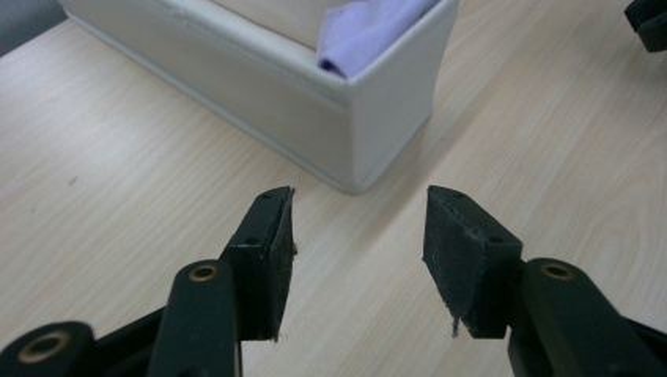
I'd like the distance from the camera to the box at (315, 110).
A: 110.7 cm B: 18.3 cm C: 33.3 cm D: 60.7 cm
B

How far off is the spot at (370, 314) from the box at (315, 110)?
A: 12.2 cm B: 3.0 cm C: 4.8 cm D: 7.6 cm
A

How far does the spot at (390, 63) lie from the point of view of this shot?
A: 16.8 cm B: 4.8 cm C: 9.0 cm
A

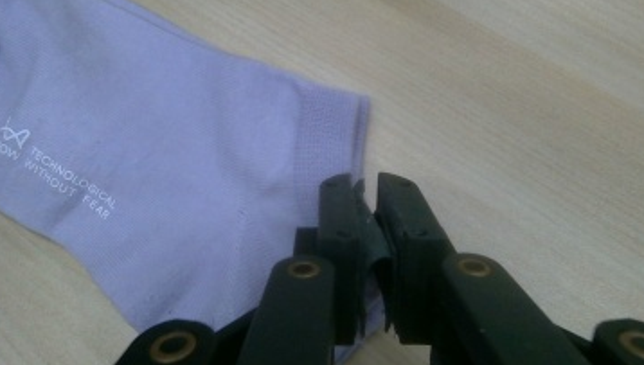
I'd like the distance from the camera to the sock at (155, 144).
A: 25.1 cm B: 13.2 cm C: 6.9 cm
B

How far off is the sock at (155, 144) from the spot at (112, 213)?
A: 11.3 cm B: 4.2 cm C: 2.6 cm D: 6.9 cm
C

How far does the spot at (112, 213) lie from the point of view of this shot?
A: 5.9 cm B: 2.8 cm C: 1.3 cm D: 12.7 cm
D

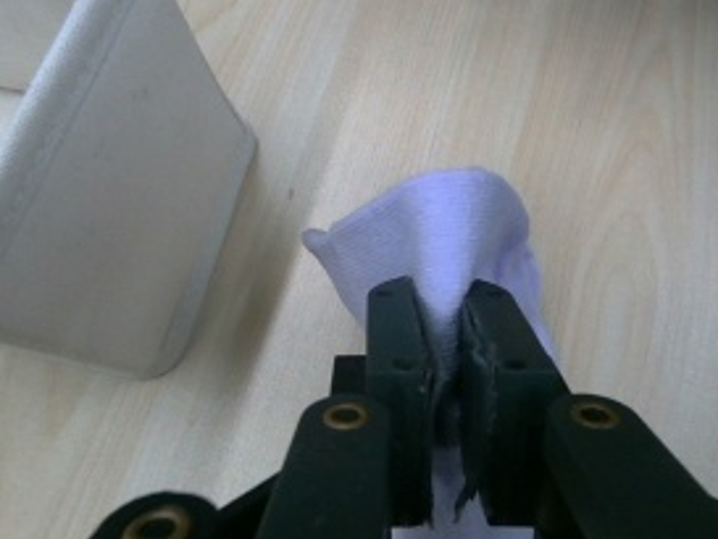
I'd like the distance from the camera to the spot at (40, 403).
A: 9.6 cm B: 20.8 cm
B

How far off is the spot at (40, 403) from the cloth at (451, 240)?
A: 17.3 cm B: 8.3 cm
A

How far does the spot at (253, 524) lie from the point of view of this shot?
A: 6.4 cm B: 10.8 cm
A

